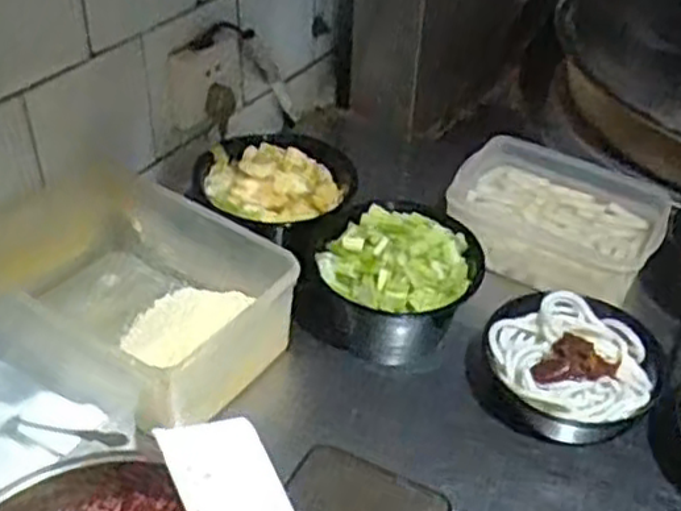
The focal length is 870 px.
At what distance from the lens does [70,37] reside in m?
0.850

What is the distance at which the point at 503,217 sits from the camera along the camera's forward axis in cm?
96.5

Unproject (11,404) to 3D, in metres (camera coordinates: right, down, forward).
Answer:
(-0.299, 0.137, 0.801)

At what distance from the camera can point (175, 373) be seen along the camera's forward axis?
708mm

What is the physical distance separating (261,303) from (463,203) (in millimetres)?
276

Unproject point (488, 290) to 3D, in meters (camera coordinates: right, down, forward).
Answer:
(0.172, 0.041, 1.006)

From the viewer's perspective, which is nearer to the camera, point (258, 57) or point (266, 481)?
point (266, 481)

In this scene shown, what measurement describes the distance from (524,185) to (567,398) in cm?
34.4

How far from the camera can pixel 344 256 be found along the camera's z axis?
86.2cm

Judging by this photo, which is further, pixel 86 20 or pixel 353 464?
pixel 86 20

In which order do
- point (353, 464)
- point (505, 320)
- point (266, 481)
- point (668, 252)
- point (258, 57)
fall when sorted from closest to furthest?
point (266, 481) < point (353, 464) < point (505, 320) < point (668, 252) < point (258, 57)

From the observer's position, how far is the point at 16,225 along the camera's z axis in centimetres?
88.4

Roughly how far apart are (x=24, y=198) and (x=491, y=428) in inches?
20.26

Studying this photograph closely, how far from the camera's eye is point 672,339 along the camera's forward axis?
91.0 centimetres

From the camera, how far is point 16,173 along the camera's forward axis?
87.5 cm

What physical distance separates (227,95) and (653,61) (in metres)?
0.630

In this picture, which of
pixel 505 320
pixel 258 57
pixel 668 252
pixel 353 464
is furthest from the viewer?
pixel 258 57

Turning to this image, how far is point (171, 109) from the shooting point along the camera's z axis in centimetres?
98.1

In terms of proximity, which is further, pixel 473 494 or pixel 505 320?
pixel 505 320

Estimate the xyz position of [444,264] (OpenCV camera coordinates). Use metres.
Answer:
(0.102, 0.009, 0.852)

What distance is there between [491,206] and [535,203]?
2.57 inches

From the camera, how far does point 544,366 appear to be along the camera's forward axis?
802 millimetres

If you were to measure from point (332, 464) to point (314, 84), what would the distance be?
0.679m
